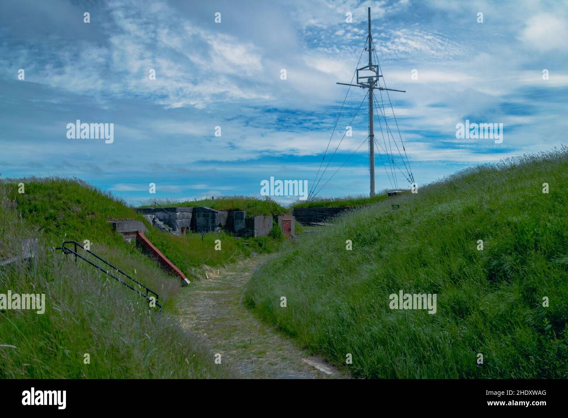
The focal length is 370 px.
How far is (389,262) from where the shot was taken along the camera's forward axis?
8414mm

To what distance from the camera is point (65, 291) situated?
18.3 feet

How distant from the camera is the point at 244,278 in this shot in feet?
48.6

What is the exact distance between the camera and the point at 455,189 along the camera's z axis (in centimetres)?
1327

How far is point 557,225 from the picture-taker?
669 centimetres

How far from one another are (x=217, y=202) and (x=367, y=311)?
1764 centimetres

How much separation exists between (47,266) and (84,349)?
8.74ft

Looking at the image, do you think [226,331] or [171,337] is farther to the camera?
[226,331]

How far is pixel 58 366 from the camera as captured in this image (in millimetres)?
4379

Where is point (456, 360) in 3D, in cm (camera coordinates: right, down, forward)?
(243, 213, 525)

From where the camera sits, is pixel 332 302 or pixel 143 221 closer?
pixel 332 302

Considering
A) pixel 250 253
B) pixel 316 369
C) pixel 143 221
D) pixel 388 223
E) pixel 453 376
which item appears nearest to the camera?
pixel 453 376

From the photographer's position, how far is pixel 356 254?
33.0 ft

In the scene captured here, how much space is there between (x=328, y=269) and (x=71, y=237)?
322 inches

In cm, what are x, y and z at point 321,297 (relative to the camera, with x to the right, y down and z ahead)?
(85, 202, 854)

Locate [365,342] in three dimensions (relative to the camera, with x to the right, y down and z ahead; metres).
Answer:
(1.35, 2.20, 6.18)

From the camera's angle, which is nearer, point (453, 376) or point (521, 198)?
point (453, 376)

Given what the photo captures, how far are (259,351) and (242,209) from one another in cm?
1568

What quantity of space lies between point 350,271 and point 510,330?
4.32m

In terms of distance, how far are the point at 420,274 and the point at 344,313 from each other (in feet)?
5.48

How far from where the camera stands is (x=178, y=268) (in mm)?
14164

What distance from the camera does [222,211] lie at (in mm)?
21844

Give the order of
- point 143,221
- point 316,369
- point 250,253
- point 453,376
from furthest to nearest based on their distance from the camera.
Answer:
point 250,253 → point 143,221 → point 316,369 → point 453,376
